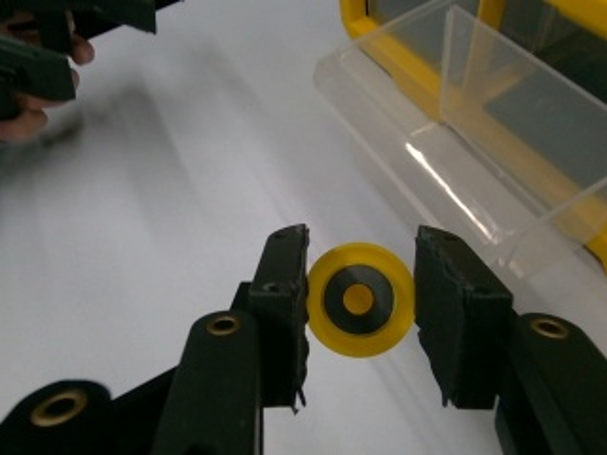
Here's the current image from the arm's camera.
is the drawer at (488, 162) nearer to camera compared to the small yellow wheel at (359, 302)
no
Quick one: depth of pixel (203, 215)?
28.6 centimetres or so.
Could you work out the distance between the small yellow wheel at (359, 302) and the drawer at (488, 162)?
Looks like 20.3 centimetres.
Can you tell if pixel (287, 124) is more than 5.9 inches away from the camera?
yes
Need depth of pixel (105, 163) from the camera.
Somewhere near 33.0 centimetres.
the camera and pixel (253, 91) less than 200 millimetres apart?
no
